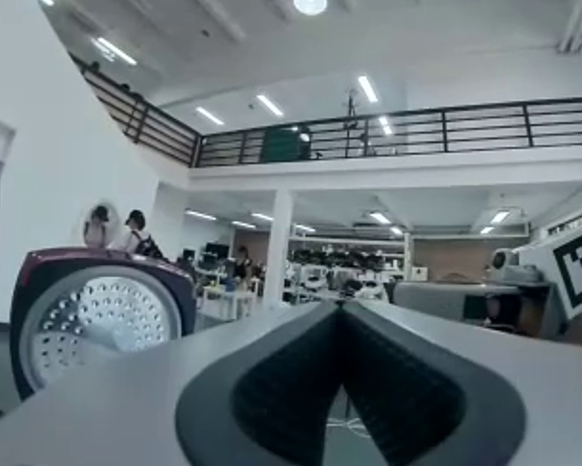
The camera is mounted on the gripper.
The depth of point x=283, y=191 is 487.2 centimeters.
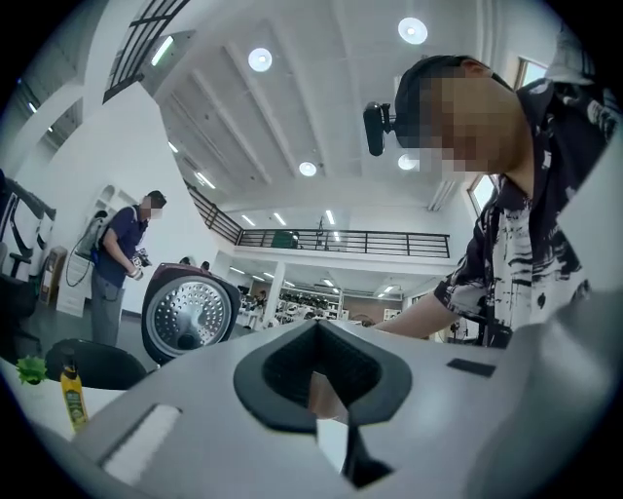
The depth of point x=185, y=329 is 28.0 centimeters.
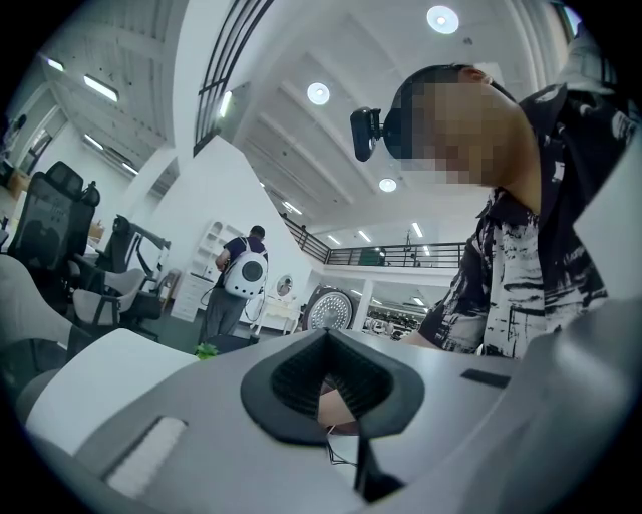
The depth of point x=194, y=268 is 229.1 centimeters.
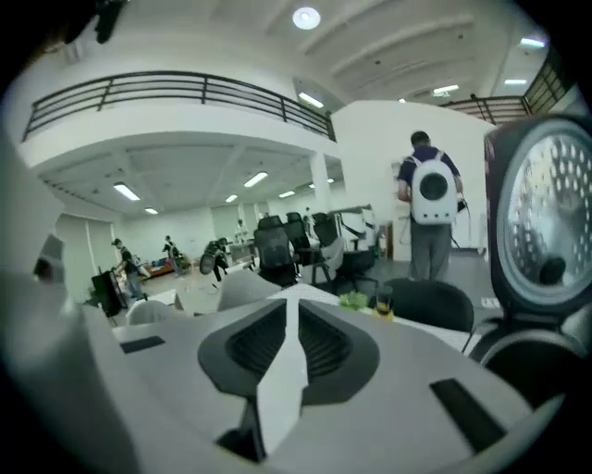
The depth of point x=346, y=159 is 307.2 centimeters.
